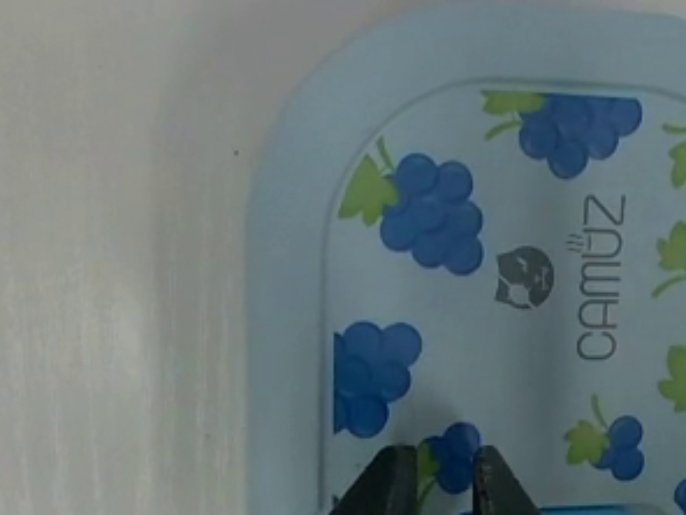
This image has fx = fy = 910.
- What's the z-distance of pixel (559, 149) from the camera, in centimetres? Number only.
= 14.5
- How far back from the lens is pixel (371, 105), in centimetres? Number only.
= 14.1
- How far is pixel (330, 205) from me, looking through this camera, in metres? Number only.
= 0.141
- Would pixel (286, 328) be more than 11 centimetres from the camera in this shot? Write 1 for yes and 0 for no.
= 1
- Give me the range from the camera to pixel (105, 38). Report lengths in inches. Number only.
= 7.2
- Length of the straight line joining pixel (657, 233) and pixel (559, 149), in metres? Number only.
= 0.022
